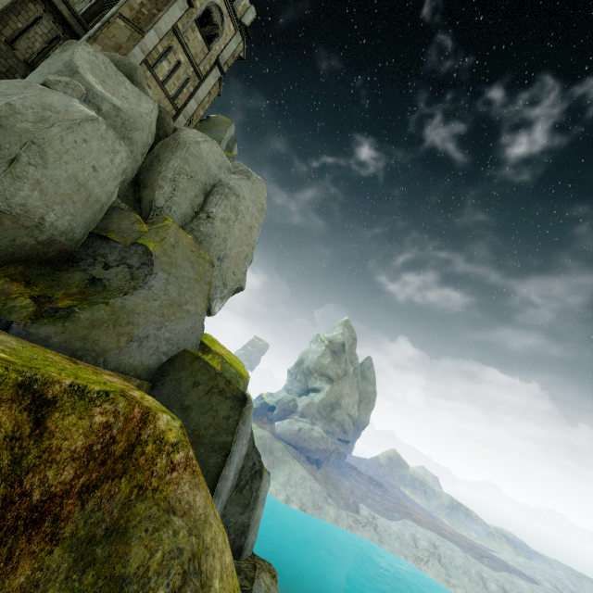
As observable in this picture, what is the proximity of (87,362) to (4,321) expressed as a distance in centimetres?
238

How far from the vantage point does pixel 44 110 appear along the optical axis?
9570 mm

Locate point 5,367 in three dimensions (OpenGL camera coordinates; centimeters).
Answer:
(-497, -121, -506)

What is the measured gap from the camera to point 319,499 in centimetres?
3956

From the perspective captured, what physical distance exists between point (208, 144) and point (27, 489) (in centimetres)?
1751

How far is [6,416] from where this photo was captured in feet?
15.9

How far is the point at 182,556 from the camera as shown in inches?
211

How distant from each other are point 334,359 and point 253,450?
50679 mm

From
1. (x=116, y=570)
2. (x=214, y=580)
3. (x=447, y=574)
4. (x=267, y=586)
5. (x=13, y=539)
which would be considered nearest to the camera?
(x=13, y=539)

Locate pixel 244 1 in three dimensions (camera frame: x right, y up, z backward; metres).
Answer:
(-4.40, 24.81, -24.92)

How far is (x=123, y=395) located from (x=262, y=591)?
27.5ft

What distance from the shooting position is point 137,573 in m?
4.95

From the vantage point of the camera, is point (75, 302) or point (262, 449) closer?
point (75, 302)

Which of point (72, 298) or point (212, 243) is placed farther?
point (212, 243)

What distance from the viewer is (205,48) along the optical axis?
2178 cm

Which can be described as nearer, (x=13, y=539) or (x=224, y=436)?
(x=13, y=539)

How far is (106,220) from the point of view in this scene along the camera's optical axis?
39.6ft

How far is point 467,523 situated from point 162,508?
7411 centimetres

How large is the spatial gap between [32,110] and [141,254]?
17.4 feet

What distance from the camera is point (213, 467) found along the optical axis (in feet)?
31.1

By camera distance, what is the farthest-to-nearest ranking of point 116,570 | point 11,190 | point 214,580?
point 11,190, point 214,580, point 116,570

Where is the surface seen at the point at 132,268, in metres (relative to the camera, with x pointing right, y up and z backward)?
(-6.36, 1.09, -11.47)

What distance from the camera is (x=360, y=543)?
36062 mm
